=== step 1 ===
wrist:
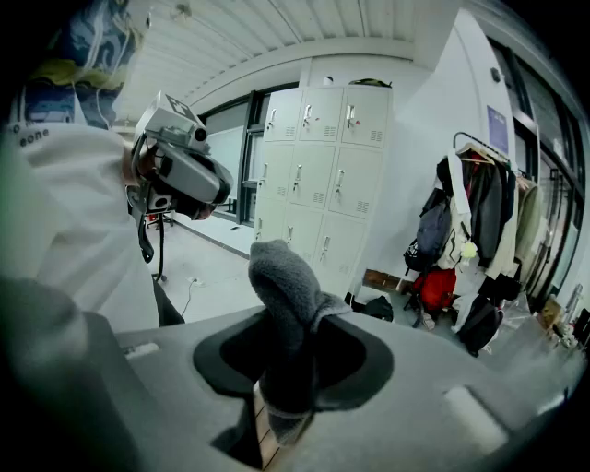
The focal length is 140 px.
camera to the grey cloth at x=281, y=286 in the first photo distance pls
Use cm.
8.5 centimeters

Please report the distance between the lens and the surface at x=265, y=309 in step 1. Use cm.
9.1 centimeters

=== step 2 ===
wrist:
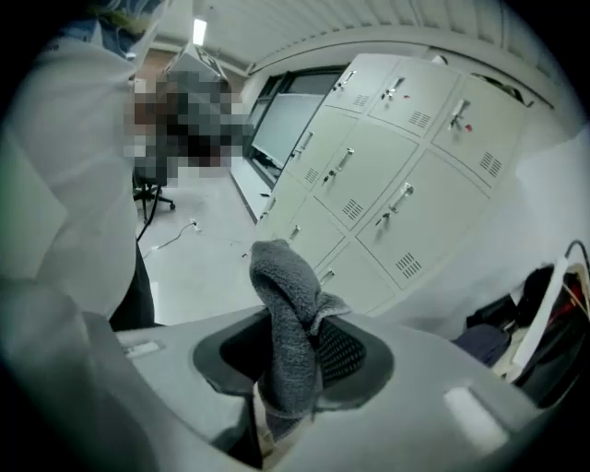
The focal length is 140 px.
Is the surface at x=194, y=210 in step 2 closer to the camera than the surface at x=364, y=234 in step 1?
no

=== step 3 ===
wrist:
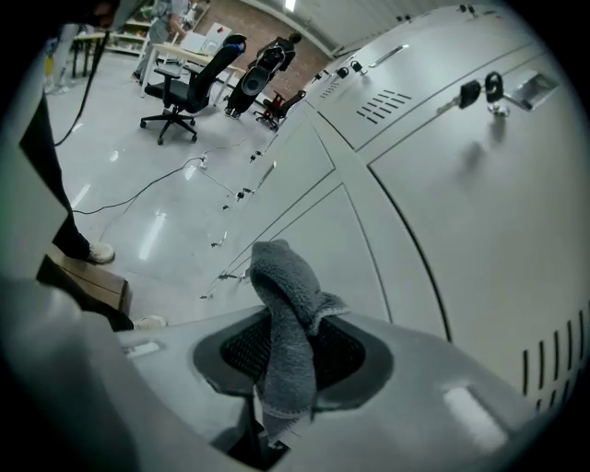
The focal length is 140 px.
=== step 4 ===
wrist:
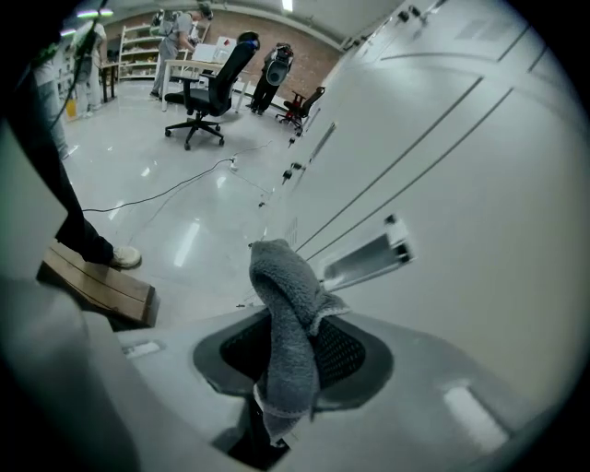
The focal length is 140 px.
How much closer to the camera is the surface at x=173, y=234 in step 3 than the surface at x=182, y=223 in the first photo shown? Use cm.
209.1 centimeters

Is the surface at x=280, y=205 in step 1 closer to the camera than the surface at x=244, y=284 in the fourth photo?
no

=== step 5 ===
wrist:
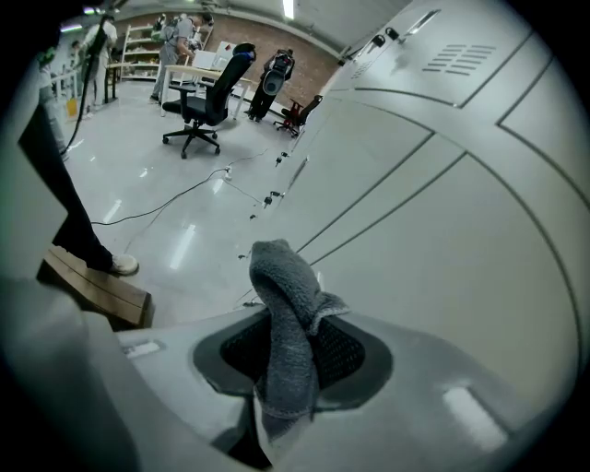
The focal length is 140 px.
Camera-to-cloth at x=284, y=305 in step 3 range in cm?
8.7 centimeters

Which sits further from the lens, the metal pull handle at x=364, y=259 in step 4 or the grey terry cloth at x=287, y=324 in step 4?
the metal pull handle

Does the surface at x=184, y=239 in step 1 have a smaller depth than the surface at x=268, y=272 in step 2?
no

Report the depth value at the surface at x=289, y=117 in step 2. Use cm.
210.0 centimeters

